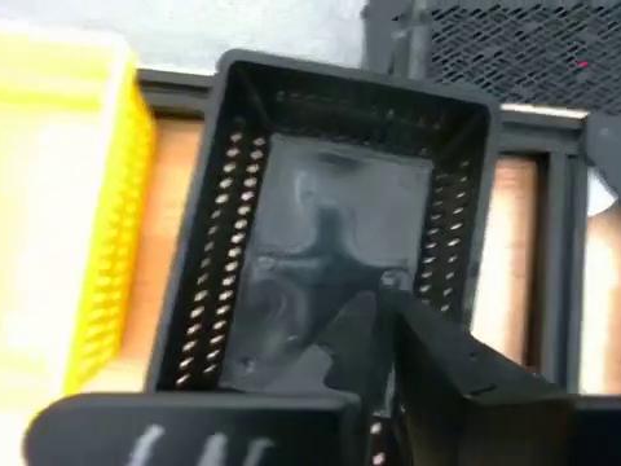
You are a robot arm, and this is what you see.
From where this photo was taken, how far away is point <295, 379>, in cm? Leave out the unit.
6.2
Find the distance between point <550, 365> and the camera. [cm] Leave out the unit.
18.3
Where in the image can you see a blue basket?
not in view
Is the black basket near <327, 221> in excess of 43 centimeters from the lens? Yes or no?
no
